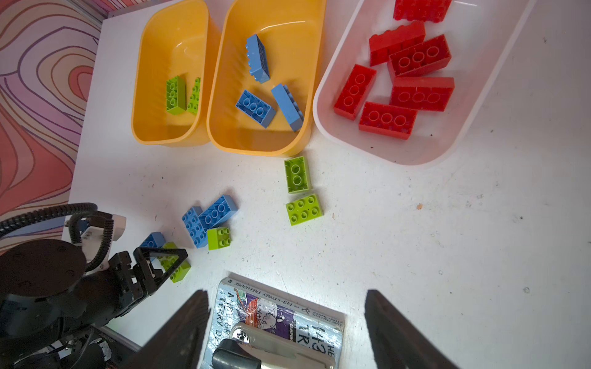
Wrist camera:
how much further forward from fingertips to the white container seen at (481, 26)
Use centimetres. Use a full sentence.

Along the gripper's pointing direction, the white container seen at (481, 26) lies ahead of the fingertips by 24.9 cm.

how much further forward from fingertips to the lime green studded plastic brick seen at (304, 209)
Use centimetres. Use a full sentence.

Along the gripper's pointing direction, the lime green studded plastic brick seen at (304, 209) lies ahead of the fingertips by 19.0 cm.

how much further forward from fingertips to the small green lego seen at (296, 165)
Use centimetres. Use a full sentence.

Along the gripper's pointing direction, the small green lego seen at (296, 165) lies ahead of the fingertips by 22.8 cm.

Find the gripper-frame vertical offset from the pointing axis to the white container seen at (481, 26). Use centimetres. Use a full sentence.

For the arm to point straight at the white container seen at (481, 26), its up/down shift in the gripper frame is 13.5 cm up.

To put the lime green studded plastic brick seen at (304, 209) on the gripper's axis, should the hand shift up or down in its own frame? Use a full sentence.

In gripper coordinates, pointing straight at the lime green studded plastic brick seen at (304, 209) requires the gripper to move down.

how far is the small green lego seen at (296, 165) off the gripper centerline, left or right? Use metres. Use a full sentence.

To line the gripper up with the small green lego seen at (296, 165), it needs to move 0.022 m right.

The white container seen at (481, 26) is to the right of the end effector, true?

Yes.

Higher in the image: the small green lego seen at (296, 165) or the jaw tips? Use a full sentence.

In the image, the small green lego seen at (296, 165) appears higher than the jaw tips.

